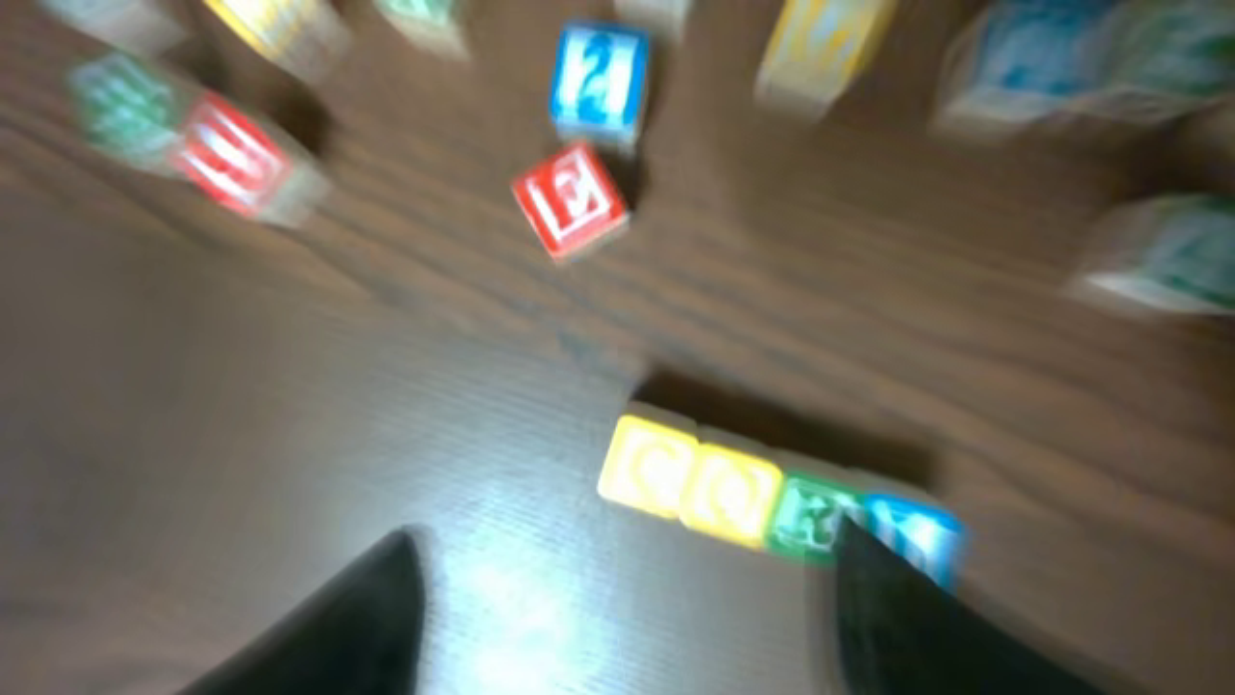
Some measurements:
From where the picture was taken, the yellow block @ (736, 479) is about 8.4 in away.
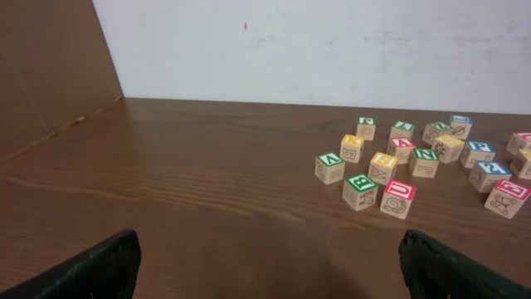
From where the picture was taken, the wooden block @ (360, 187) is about 12.7 in away.
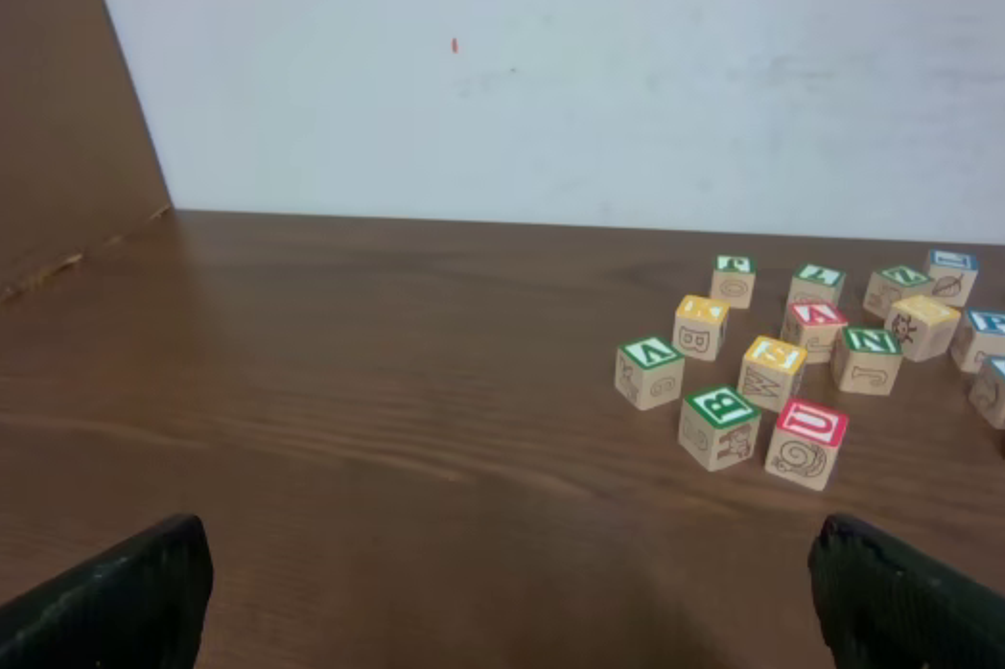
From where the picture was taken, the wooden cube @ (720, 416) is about 12.7 in away.
